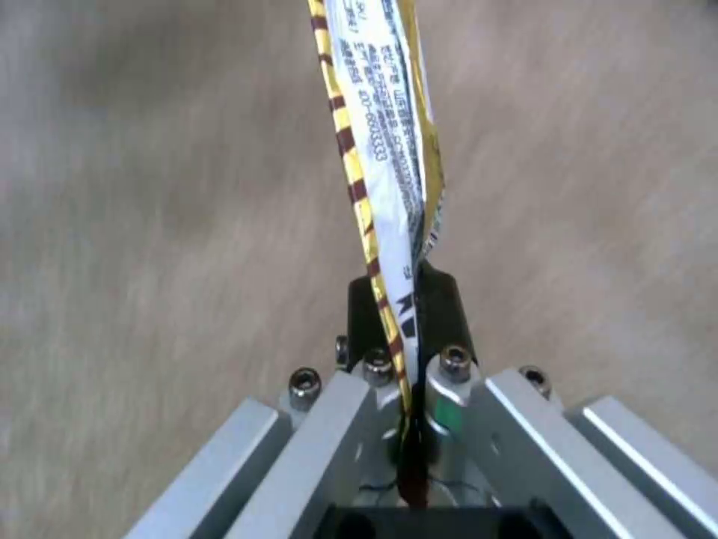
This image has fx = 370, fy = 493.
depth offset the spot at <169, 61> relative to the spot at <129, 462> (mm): 149
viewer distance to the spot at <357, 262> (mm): 309
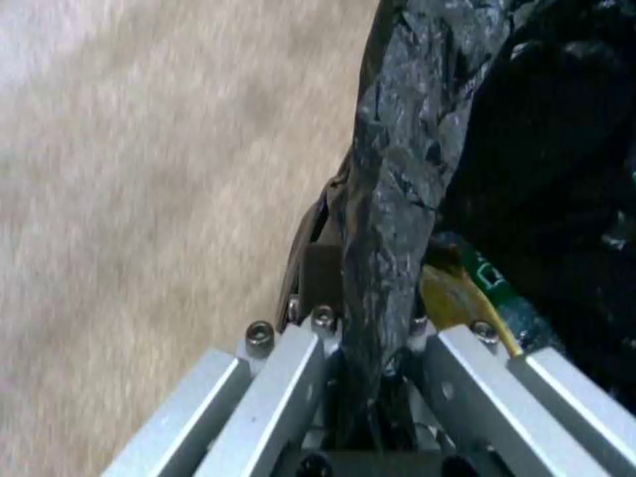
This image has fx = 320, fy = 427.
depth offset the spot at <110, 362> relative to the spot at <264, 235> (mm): -68
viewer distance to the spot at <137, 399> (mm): 298
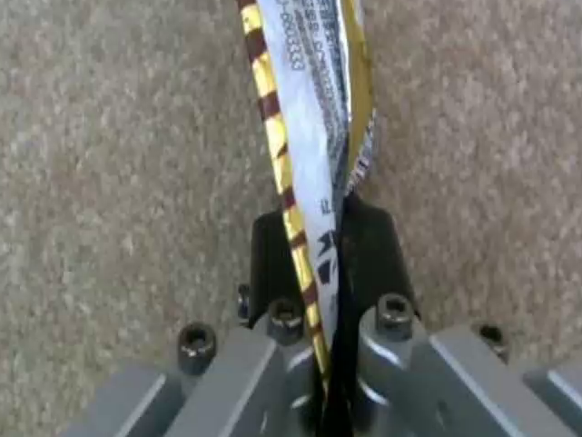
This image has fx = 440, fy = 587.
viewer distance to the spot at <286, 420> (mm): 91
